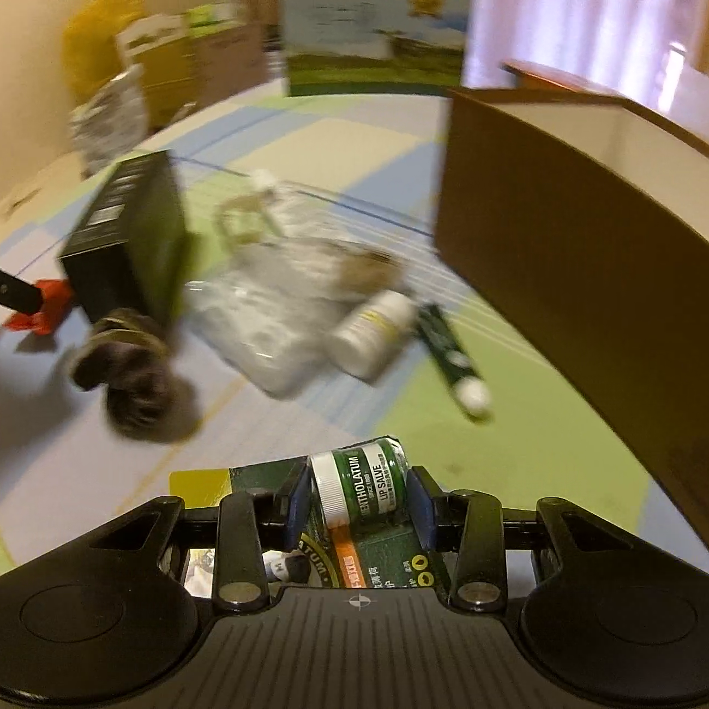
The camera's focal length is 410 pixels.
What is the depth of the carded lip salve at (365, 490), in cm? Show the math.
Real span ≈ 2.6 cm
Endpoints: (354, 445), (373, 519)
Apparent span = √((373 - 354)² + (519 - 445)²) = 76 px
Depth = focal length × real span / apparent span = 410 × 2.6 / 76 = 14.0 cm
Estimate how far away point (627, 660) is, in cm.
3.5
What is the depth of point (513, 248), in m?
0.205
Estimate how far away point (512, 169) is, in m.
0.176
